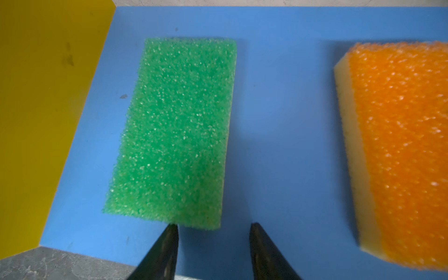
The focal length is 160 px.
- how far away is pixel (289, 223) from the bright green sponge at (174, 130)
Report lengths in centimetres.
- 9.0 cm
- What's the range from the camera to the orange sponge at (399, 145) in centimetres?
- 8.5 cm
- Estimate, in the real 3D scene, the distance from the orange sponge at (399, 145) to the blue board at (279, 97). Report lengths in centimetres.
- 7.0 cm
